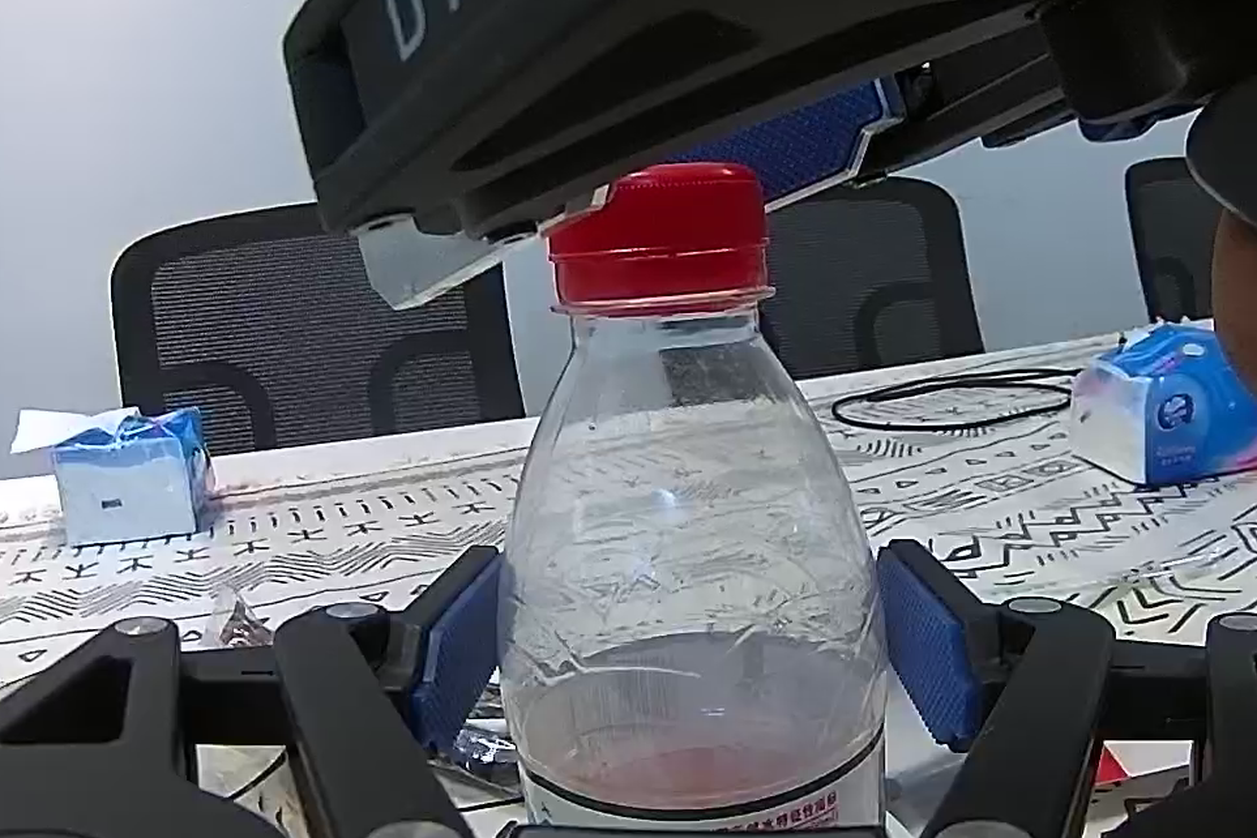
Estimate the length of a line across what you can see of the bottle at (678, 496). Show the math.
True size ~ 4.8 cm
Endpoints: (518, 496), (850, 496)
Apparent size = 850 - 518 = 332 px
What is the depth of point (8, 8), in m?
1.150
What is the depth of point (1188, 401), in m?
0.523
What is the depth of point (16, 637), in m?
0.375
